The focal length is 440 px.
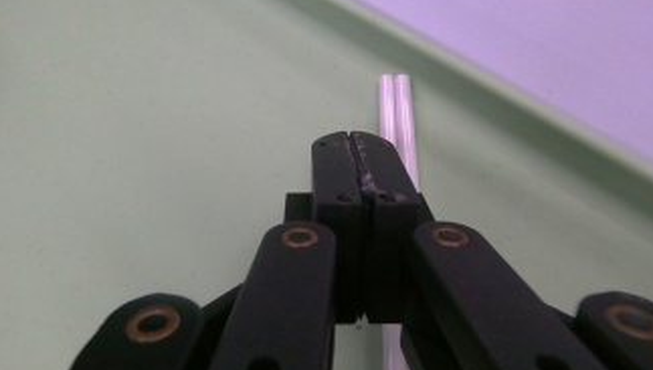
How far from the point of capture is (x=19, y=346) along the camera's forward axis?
0.13 meters

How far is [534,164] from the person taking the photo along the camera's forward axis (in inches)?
3.98

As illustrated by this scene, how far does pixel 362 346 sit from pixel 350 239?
3.2 centimetres

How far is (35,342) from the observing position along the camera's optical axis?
0.409ft

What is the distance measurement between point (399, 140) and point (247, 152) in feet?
0.14

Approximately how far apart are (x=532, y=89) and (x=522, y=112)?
0.02m

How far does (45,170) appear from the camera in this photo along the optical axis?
0.469 feet

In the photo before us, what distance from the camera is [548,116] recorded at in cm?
9.6

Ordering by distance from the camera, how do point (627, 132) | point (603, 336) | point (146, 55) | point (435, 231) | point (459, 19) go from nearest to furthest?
point (603, 336), point (435, 231), point (627, 132), point (459, 19), point (146, 55)

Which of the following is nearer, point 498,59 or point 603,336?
point 603,336

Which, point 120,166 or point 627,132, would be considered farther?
point 120,166

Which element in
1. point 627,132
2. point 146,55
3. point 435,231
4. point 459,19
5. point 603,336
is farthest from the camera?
point 146,55

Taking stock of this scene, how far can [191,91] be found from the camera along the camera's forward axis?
0.14 meters

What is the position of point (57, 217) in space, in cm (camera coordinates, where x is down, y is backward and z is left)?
(1.0, -13.6, 8.4)

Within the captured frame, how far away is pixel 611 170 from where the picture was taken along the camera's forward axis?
92mm

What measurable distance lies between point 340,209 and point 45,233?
109 mm

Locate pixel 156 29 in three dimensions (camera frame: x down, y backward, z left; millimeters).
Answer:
(-53, -148, 57)

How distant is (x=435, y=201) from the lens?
0.347ft

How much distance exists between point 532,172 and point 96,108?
0.13 meters

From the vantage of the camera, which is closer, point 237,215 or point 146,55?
point 237,215

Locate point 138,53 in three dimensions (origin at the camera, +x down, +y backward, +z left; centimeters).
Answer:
(-4.4, -14.7, 6.3)

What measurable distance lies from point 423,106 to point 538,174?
1.27 inches

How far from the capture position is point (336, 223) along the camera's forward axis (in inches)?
2.99
